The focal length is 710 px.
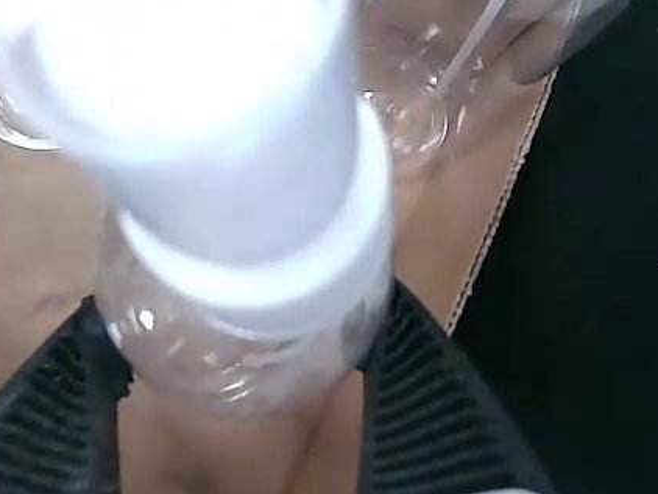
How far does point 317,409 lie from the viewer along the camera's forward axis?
0.173 m

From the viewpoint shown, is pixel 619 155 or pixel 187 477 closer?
pixel 187 477

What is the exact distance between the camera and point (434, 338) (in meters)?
0.110

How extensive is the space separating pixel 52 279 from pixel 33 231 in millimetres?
13

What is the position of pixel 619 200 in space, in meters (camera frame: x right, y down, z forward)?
(0.080, -0.013, 0.202)

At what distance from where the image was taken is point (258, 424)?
170mm

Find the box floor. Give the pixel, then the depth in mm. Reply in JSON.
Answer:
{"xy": [236, 472], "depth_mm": 167}

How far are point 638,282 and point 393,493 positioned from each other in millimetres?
133

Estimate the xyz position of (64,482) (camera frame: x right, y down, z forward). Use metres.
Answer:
(-0.033, 0.029, 0.087)

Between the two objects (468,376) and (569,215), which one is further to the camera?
(569,215)

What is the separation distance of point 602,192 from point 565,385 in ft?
0.178

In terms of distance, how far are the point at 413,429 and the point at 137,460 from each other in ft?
0.294

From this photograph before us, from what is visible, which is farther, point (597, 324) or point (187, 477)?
point (597, 324)

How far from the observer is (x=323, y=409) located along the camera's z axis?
6.85 inches

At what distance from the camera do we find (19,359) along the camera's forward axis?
16.2 centimetres

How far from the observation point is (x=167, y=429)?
166 millimetres

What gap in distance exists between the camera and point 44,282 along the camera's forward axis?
0.547ft

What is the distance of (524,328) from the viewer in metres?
0.189
